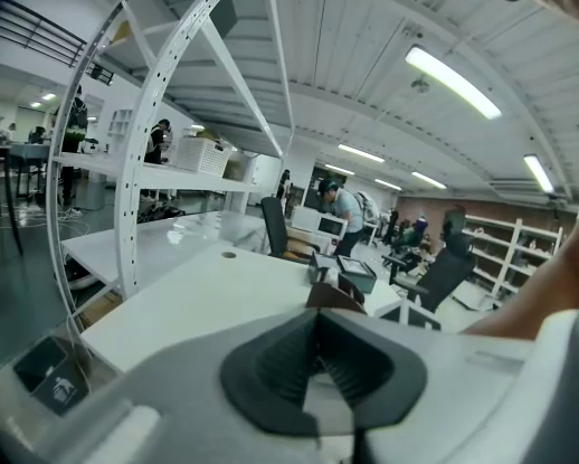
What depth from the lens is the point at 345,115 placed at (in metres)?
2.896

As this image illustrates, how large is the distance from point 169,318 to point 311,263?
50.0cm

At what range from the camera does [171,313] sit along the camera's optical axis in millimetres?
307

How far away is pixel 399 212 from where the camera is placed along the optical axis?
414.8 centimetres

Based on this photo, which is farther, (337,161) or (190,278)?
(337,161)

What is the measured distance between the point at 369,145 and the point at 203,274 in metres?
4.771

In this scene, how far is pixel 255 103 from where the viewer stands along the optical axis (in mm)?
741

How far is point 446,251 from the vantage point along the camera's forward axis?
39.86 inches

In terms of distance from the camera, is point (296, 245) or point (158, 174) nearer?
point (158, 174)

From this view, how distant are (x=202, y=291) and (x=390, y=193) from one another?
4963 mm

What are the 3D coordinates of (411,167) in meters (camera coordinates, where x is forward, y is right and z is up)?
(3.827, 3.410, 1.844)

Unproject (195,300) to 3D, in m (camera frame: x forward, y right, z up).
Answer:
(0.370, -0.227, -0.162)

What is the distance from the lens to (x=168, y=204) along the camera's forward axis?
3.048 meters

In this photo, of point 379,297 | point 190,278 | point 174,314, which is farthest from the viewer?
point 379,297

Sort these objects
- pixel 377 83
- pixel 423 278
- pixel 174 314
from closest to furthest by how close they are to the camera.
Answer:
pixel 174 314
pixel 423 278
pixel 377 83

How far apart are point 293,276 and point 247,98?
0.796 m

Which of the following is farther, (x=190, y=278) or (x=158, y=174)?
(x=190, y=278)

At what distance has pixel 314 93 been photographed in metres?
2.296

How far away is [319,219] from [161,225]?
151.1cm

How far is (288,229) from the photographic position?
187.6 centimetres

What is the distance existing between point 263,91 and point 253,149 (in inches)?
28.05

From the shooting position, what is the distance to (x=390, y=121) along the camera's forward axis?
2282 millimetres

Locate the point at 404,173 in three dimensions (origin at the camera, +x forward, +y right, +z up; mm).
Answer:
(3913, 3167, 1637)
